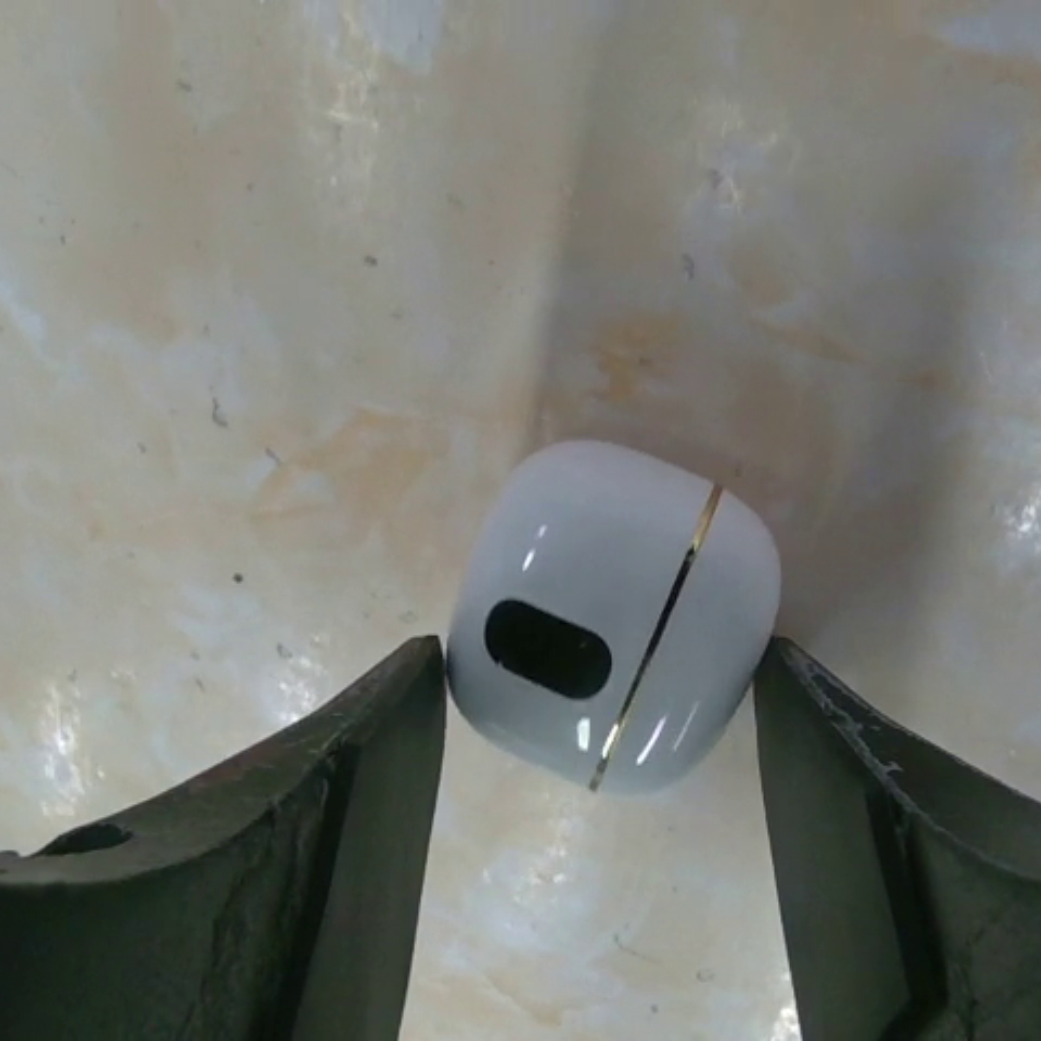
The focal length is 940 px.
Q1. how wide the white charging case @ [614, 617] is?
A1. That'd be about 42 millimeters.

